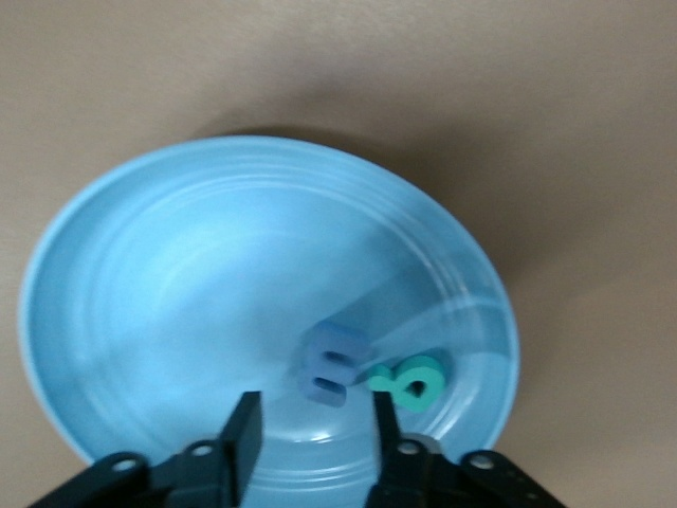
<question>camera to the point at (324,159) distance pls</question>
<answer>13.1 cm</answer>
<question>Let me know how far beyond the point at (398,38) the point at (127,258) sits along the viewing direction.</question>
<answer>2.7 cm</answer>
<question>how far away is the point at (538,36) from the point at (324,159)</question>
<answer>8.2 cm</answer>
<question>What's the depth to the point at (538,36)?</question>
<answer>13.3 cm</answer>
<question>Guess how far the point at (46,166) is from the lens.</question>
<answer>15.3 cm</answer>
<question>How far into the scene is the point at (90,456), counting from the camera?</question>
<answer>18.1 cm</answer>
